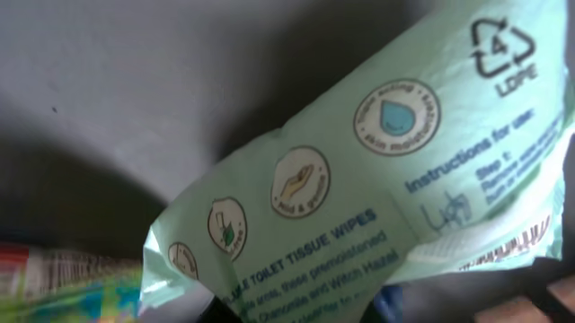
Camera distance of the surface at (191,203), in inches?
2.9 in
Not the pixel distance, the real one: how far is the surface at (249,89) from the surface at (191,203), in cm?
5.1 cm
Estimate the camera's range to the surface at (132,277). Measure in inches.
4.0 in
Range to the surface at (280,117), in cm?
11.3 cm
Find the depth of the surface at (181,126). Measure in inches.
4.4 in
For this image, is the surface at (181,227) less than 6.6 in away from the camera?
yes
